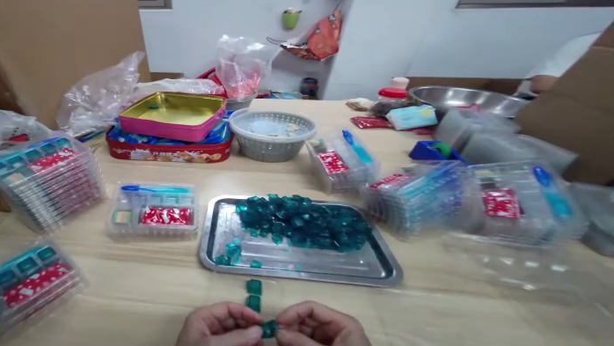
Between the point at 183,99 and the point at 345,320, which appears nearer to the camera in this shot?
the point at 345,320

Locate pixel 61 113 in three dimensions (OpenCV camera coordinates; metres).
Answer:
(-0.640, -0.200, 0.555)

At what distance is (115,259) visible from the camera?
0.404 m

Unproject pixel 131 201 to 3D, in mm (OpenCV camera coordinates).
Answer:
(-292, 73, 420)

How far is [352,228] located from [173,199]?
328mm

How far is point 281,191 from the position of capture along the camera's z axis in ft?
2.232

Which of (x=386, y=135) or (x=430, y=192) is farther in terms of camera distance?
(x=386, y=135)

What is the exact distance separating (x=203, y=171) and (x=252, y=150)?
0.491ft

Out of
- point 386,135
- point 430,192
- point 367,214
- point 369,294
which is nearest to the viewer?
point 369,294

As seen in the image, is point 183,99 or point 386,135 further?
point 386,135

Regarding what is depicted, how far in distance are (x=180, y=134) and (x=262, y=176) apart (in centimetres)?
25.3

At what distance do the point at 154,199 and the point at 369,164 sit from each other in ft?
1.435

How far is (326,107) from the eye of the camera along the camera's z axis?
48.30 inches

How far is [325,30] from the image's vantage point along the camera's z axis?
5.407ft

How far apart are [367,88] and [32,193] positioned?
2.149 meters

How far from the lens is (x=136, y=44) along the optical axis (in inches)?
34.40

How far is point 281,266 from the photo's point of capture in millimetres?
489

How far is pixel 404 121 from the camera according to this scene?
105.1 centimetres

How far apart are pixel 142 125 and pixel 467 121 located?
0.900 metres

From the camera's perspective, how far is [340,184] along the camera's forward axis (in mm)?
652

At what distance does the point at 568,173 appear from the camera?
888 millimetres

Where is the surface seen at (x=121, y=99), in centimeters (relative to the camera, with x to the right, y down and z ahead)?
(-51.6, -27.5, 64.9)

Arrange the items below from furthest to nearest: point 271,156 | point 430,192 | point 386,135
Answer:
point 386,135 → point 271,156 → point 430,192
